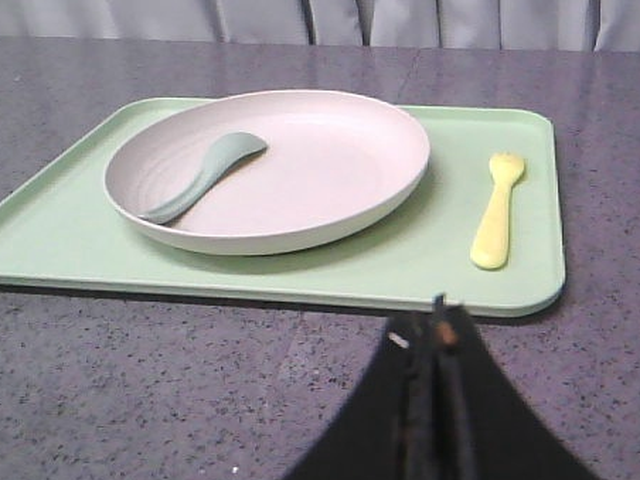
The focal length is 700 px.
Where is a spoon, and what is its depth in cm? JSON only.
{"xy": [230, 149], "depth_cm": 53.2}
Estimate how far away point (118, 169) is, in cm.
48.8
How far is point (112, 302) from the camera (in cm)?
40.3
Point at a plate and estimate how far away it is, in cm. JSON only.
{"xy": [346, 156], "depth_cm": 54.9}
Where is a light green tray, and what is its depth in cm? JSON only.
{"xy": [54, 234], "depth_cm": 46.3}
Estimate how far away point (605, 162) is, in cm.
53.9
